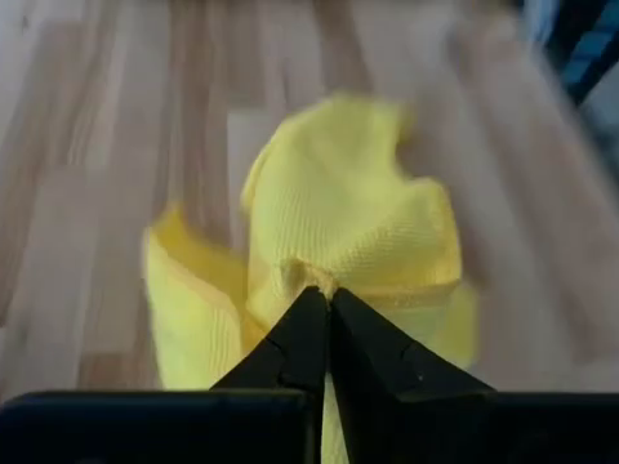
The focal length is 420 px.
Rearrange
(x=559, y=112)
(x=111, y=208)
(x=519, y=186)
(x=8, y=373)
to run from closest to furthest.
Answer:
1. (x=8, y=373)
2. (x=111, y=208)
3. (x=519, y=186)
4. (x=559, y=112)

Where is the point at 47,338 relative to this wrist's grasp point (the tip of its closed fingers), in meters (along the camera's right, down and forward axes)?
(-0.158, 0.042, 0.125)

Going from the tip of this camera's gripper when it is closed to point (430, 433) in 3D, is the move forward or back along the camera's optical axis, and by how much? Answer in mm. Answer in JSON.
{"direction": "back", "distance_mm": 62}

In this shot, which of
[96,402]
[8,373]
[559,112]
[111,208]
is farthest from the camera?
[559,112]

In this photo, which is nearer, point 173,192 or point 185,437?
point 185,437

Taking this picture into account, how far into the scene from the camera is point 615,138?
5.366 feet

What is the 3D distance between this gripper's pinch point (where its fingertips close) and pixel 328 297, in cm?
1.0

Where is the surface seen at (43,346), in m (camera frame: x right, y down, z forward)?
(-0.153, 0.066, 0.232)

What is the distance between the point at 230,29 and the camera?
1.297 feet

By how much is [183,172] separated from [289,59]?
6.15 inches

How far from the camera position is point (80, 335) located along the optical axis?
0.780ft

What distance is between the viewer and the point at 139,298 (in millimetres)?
254

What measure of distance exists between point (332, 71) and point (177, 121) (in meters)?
0.148

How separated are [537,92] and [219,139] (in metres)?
0.303

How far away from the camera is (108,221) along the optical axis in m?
0.277

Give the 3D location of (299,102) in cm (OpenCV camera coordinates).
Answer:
(-0.9, -11.0, 35.6)

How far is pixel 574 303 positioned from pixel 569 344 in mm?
32

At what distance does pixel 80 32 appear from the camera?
0.368 metres

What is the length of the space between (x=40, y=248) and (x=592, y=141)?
1.475ft

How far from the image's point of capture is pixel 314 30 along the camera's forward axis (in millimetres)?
410

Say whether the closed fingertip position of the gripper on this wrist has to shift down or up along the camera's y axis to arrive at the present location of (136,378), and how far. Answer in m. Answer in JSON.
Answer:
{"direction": "down", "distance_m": 0.063}

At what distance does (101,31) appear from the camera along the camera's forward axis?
0.372 m

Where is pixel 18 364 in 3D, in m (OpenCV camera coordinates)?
(-0.163, 0.074, 0.226)

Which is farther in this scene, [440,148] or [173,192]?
[440,148]

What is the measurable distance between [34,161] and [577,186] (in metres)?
0.422

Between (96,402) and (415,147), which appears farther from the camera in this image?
(415,147)

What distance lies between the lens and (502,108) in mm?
385
